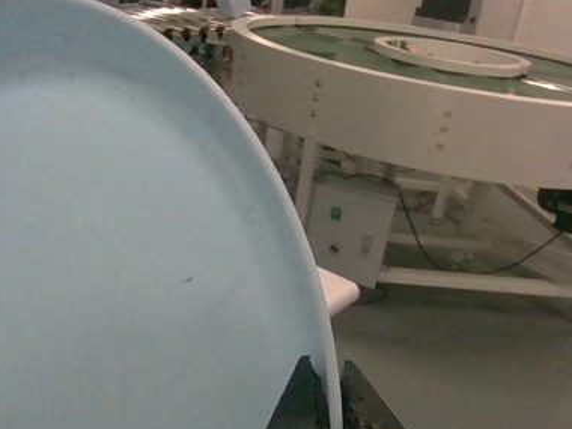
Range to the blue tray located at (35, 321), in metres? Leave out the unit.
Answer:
0.13
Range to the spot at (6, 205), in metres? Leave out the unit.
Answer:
0.14
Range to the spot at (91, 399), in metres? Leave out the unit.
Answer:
0.12
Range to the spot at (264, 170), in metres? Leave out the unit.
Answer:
0.10
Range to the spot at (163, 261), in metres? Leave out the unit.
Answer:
0.12
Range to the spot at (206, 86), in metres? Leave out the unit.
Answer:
0.11
